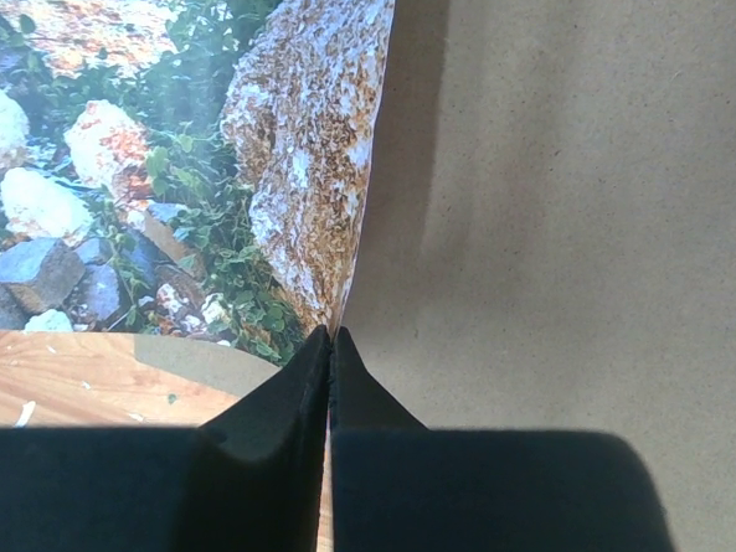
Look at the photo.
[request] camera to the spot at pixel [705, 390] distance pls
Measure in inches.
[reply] Its depth is about 6.0 inches.
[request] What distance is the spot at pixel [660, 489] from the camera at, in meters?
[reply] 0.171 meters or so.
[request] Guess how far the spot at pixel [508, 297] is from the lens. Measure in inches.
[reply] About 6.1 inches from the camera.
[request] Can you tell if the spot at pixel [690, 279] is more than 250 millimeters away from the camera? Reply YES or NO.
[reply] NO
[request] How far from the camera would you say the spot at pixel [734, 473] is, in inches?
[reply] About 6.4 inches from the camera.
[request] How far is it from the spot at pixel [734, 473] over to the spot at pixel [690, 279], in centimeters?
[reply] About 6.7 centimeters.
